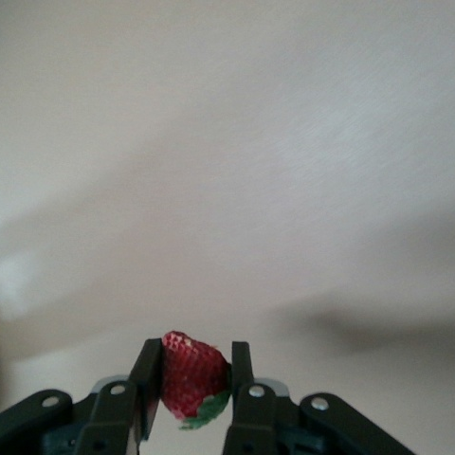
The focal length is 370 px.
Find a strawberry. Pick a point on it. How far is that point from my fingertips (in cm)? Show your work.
Where the fingertips would meet: pixel (199, 362), depth ≈ 16.4 cm
Strawberry: pixel (196, 372), depth ≈ 14.1 cm
Ahead = object depth - fingertip depth = 14.1 - 16.4 = -2.3 cm
Right of the fingertips ≈ 0.1 cm
Down from the fingertips ≈ -0.5 cm
Distance = sqrt(ahead^2 + right^2 + down^2) = sqrt((-2.3)^2 + 0.1^2 + (-0.5)^2) = 2.4 cm
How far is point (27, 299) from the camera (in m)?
0.397
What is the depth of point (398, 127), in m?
0.191
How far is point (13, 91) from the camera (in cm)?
35.6
